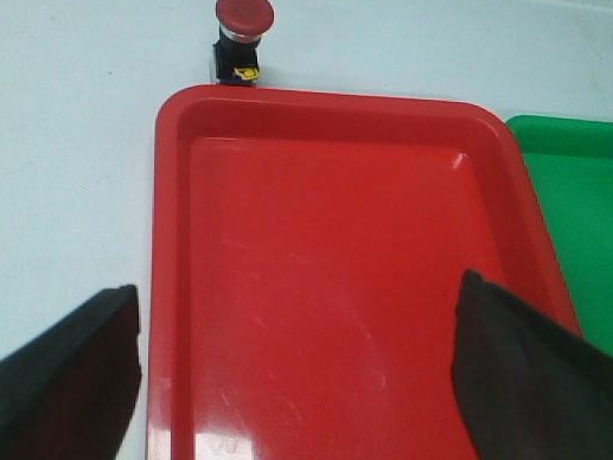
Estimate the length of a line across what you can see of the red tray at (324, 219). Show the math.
Physical size ≈ 26.1 cm
Opposite edges: (153, 291), (568, 301)
Size in pixels = √((568 - 153)² + (301 - 291)²) = 415 px
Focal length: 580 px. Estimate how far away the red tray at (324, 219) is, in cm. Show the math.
Distance = focal length × physical size / size in pixels = 580 × 26.1 / 415 = 36.5 cm
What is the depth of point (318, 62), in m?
0.47
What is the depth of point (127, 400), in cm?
10.7
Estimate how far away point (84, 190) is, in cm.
37.1
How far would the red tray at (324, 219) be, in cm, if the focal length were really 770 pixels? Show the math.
Distance = focal length × physical size / size in pixels = 770 × 26.1 / 415 = 48.4 cm
